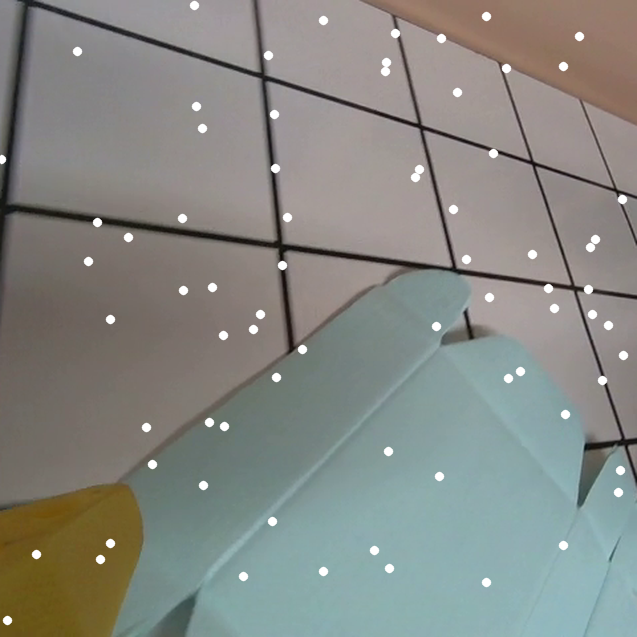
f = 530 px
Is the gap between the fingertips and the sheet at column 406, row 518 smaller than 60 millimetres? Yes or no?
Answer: No.
